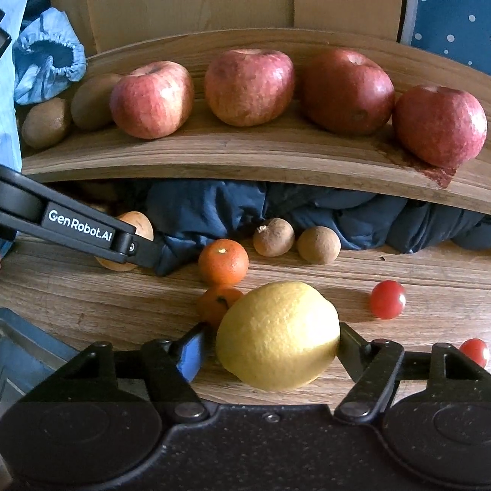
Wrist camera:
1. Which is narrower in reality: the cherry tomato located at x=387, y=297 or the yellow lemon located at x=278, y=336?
cherry tomato
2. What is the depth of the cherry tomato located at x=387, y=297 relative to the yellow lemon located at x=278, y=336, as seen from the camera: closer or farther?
farther
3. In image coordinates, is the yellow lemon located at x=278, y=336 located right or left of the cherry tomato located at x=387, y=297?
left
